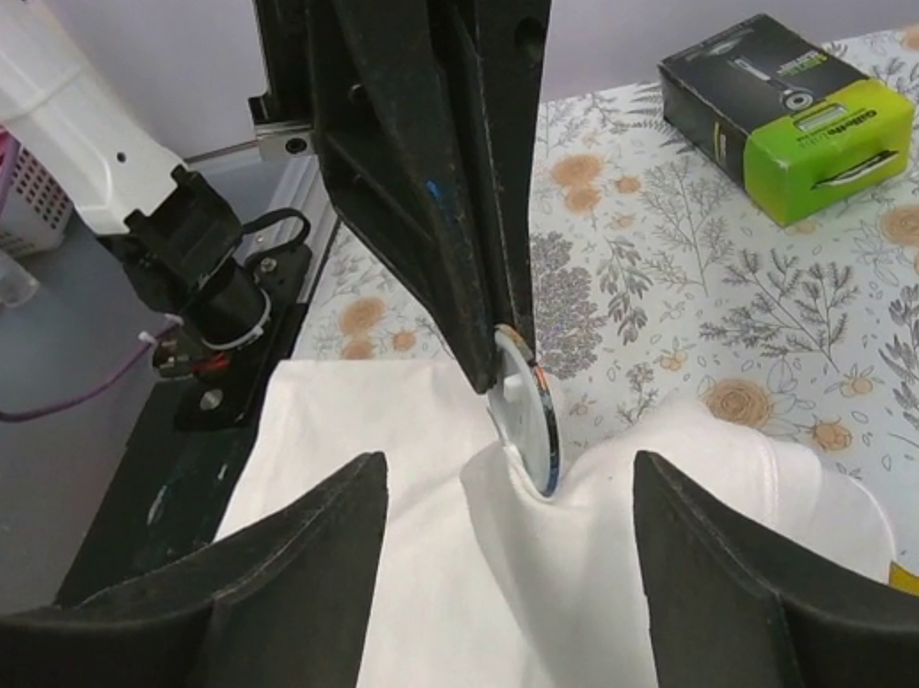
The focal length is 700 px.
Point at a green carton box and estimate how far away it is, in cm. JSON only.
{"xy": [804, 130], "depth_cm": 46.4}
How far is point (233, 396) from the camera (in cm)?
54.6
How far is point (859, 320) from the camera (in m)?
0.42
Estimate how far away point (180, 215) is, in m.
0.49
